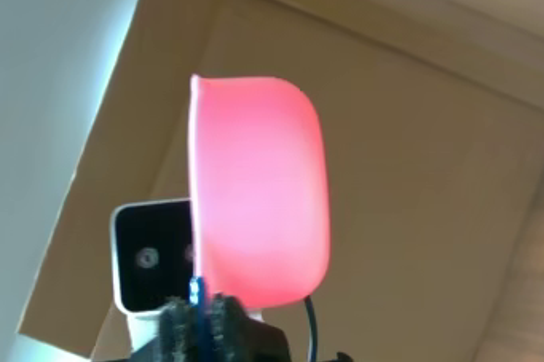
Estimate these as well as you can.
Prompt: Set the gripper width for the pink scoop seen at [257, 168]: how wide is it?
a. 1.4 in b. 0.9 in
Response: a

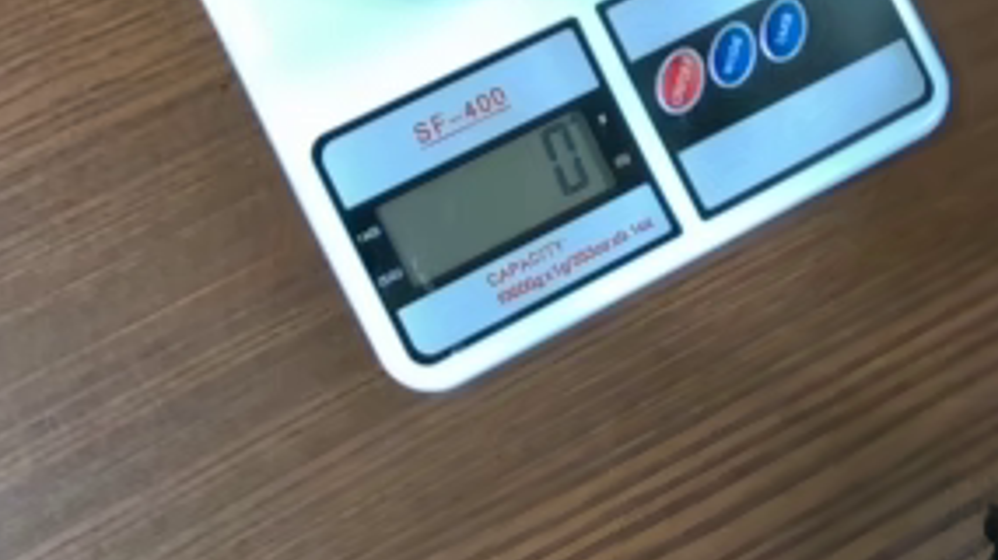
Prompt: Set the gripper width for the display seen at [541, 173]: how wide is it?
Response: 0.8 in

